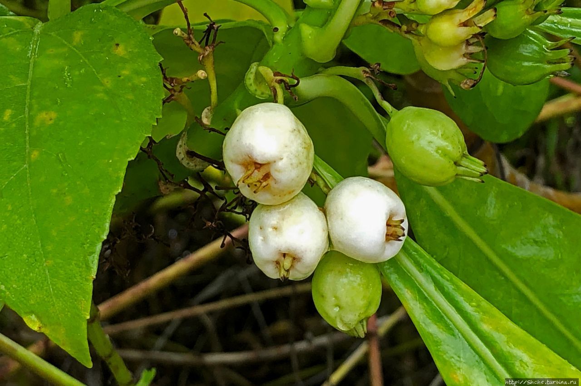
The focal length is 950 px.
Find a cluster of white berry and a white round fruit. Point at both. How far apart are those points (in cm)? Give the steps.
Cluster of white berry: at (294, 214), depth ≈ 12.3 cm
White round fruit: at (268, 153), depth ≈ 11.8 cm
Gap across the image ≈ 0.8 cm
Depth gap = 12.3 − 11.8 = 0.5 cm
Total distance = √(gap across the image² + depth gap²) = √(0.8² + 0.5²) = 0.9 cm
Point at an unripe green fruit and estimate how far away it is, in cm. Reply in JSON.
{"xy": [430, 147], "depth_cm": 12.4}
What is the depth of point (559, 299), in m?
0.15
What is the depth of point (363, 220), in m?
0.12
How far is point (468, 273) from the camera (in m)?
0.15
